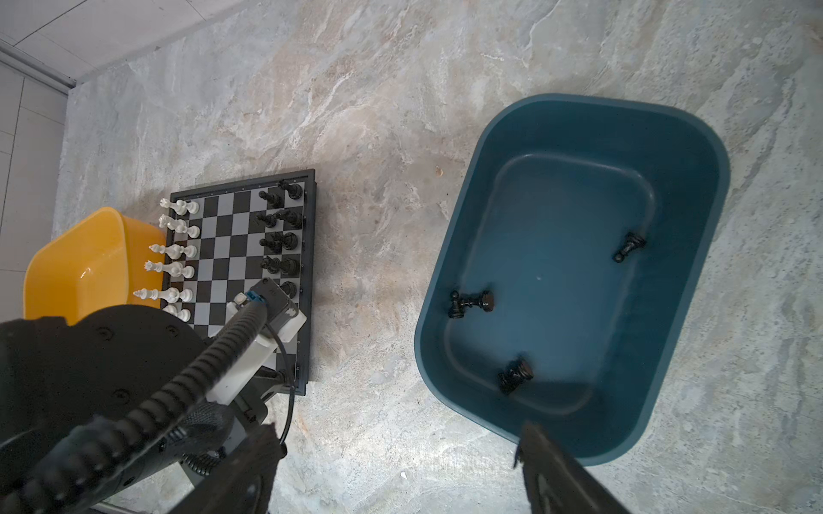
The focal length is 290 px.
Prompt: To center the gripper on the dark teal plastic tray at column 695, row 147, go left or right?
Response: Hmm, right.

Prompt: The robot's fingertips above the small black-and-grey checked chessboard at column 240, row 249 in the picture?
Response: No.

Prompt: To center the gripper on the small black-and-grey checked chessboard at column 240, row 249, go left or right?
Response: Hmm, left.

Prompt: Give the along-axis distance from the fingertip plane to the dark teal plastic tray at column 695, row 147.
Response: Something like 0.154 meters.

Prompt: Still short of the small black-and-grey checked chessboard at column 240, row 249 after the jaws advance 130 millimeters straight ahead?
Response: Yes.

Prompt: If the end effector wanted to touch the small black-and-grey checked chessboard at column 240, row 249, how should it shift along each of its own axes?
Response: Move the gripper 0.198 meters to the left, 0.050 meters down and 0.290 meters forward.

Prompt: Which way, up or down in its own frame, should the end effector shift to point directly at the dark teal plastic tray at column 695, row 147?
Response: To aim directly at the dark teal plastic tray at column 695, row 147, the end effector must shift, in its own frame, up.

